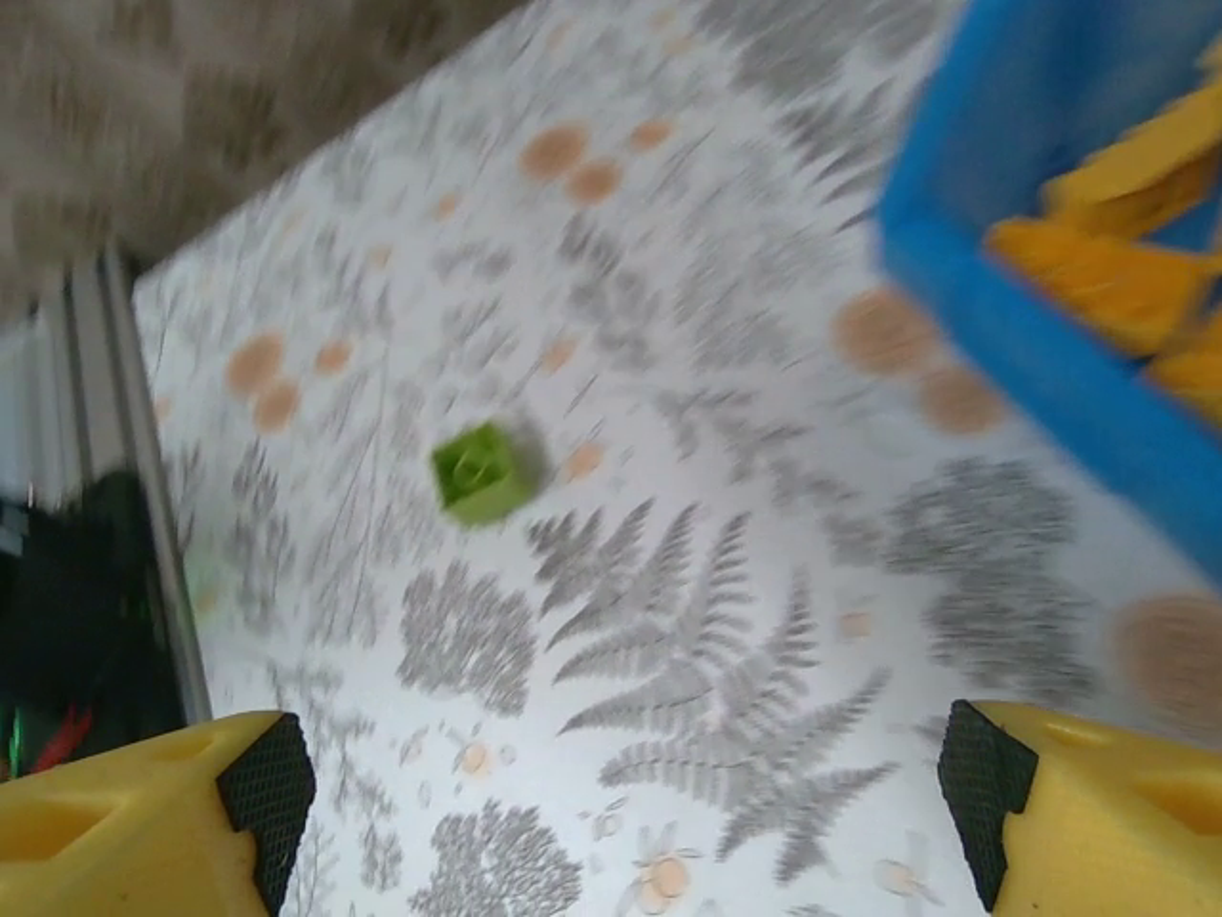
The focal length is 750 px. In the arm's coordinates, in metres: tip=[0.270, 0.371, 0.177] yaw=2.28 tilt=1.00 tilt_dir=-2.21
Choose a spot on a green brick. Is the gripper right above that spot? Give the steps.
Green brick: pixel (482, 470)
Where the gripper would land: (793, 824)
Offset right in the image: about -0.104 m
Offset up in the image: about 0.130 m
Image right, in the arm's axes = (cos(yaw), sin(yaw)) = (cos(2.28), sin(2.28)) = (-0.651, 0.759)
Image up, in the arm's axes = (-sin(yaw), cos(yaw)) = (-0.759, -0.651)
Move = offset right * image right + offset up * image up = -0.104 * (-0.651, 0.759) + 0.130 * (-0.759, -0.651) = (-0.031, -0.164) m
New position = tip + move = (0.270, 0.371) + (-0.031, -0.164) = (0.239, 0.207) m
Distance to move = sqrt((-0.031)^2 + (-0.164)^2) = 0.167 m
Lined up (within 0.02 m)? 0.167 >= 0.02, so no
